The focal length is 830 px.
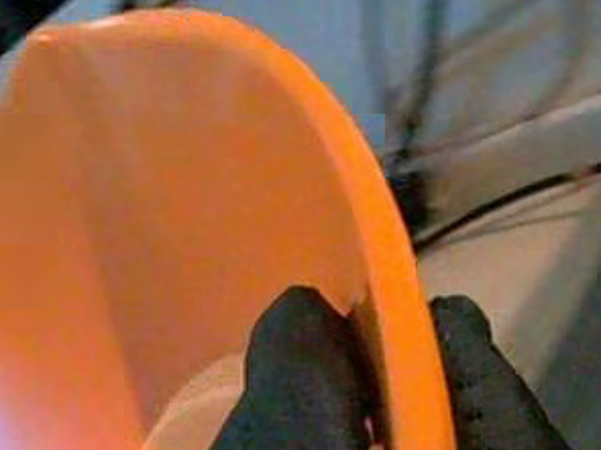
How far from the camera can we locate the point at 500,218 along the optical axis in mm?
450

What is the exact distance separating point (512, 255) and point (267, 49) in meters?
0.321

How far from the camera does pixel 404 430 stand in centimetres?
6.6

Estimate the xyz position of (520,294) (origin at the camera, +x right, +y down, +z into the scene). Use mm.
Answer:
(101, 32, 370)

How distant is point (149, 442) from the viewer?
7.90 inches

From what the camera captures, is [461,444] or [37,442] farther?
[37,442]

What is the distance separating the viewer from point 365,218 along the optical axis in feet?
0.272

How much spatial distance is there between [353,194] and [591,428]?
215 millimetres

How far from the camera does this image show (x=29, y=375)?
0.215 m

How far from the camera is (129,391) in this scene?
204 mm

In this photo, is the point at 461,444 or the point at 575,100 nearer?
the point at 461,444

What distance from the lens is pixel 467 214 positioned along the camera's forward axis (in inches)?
18.09

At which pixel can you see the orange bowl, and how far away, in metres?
[78,400], 0.211 metres

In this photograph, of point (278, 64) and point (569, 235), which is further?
point (569, 235)

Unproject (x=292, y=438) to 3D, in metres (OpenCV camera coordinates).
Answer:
(-0.001, 0.017, 0.065)

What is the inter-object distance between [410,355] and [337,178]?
0.080 ft

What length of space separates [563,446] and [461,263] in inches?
14.49

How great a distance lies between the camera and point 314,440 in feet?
0.212
